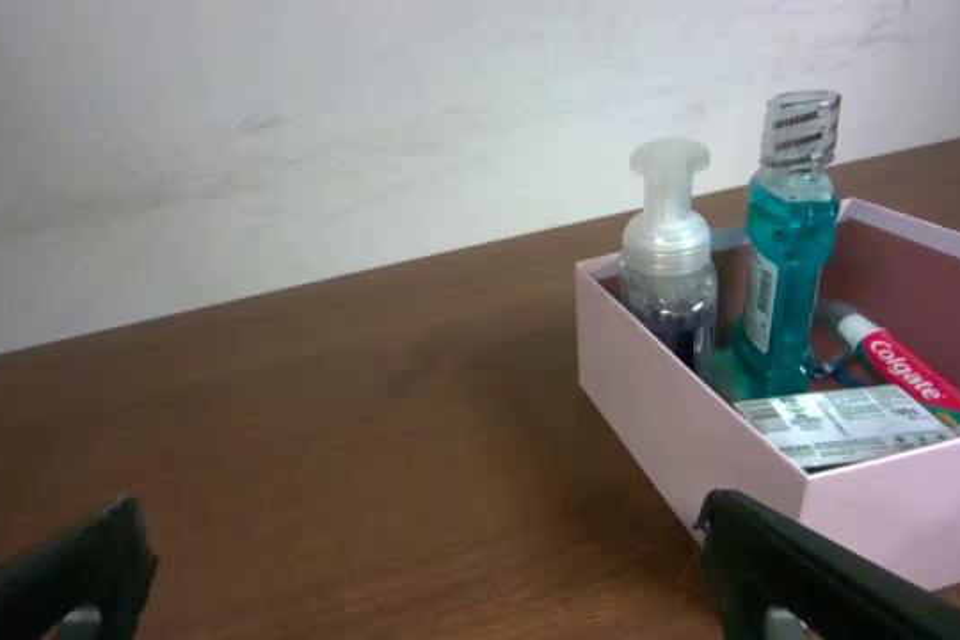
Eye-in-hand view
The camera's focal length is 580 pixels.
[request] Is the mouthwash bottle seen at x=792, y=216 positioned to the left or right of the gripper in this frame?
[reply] Hmm, right.
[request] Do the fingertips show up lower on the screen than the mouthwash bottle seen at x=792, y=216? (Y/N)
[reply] Y.
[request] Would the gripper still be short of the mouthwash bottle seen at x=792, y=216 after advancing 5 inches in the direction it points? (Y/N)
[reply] Y
